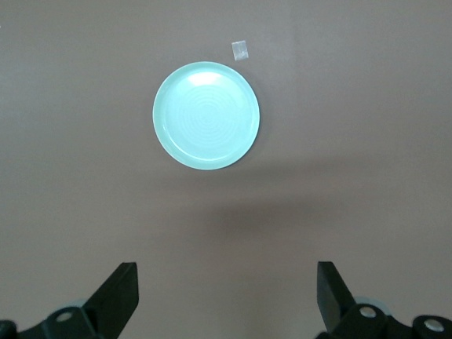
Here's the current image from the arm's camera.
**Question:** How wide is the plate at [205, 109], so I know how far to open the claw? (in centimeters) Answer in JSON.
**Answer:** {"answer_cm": 18.2}

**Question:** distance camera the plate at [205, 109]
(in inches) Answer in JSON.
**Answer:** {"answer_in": 20.6}

